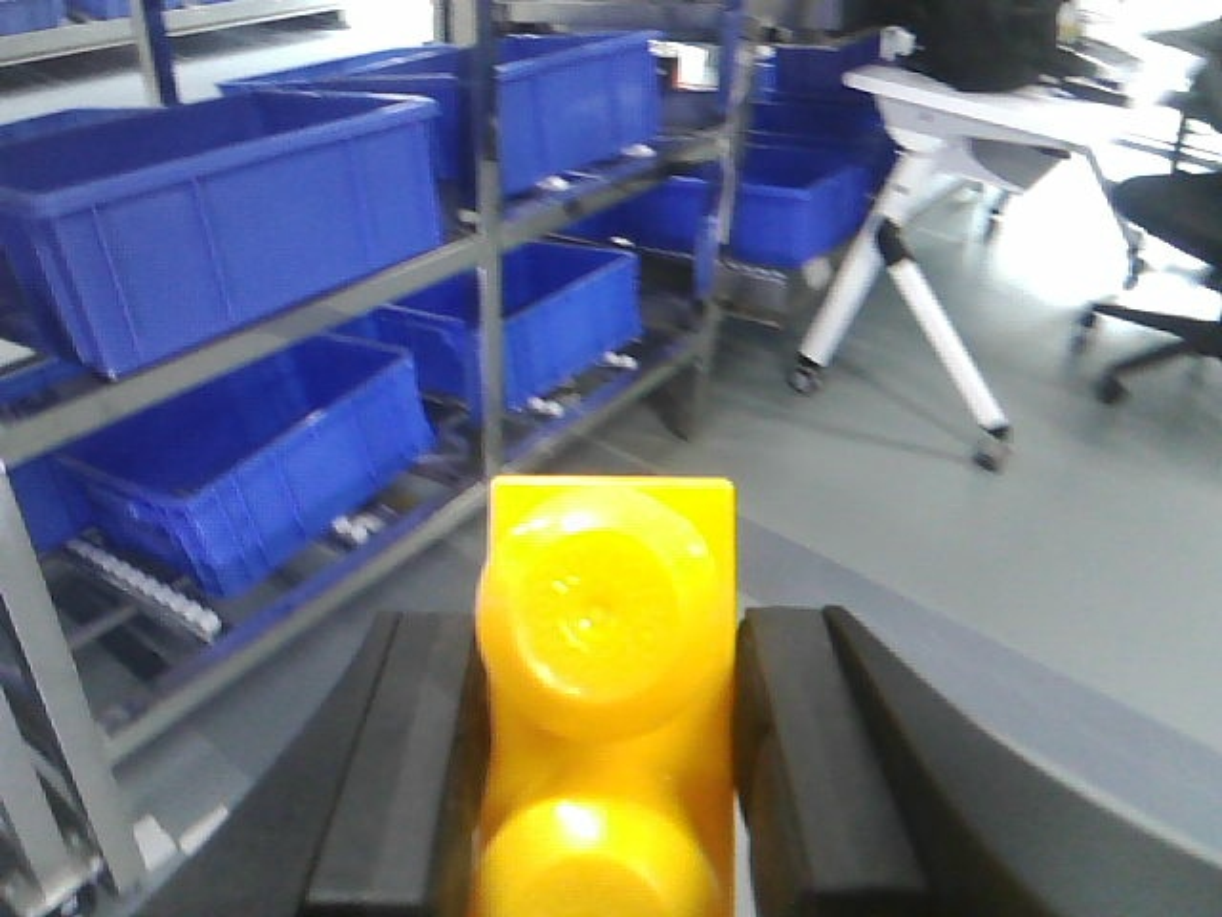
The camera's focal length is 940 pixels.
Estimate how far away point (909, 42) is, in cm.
183.7
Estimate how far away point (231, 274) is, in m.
0.935
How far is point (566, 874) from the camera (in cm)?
8.8
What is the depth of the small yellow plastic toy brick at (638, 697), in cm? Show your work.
True size ≈ 2.5 cm
Endpoints: (491, 696), (729, 698)
Size in the image = √((729 - 491)² + (698 - 696)²) = 238 px
Distance = focal length × true size / size in the image = 940 × 2.5 / 238 = 9.9 cm
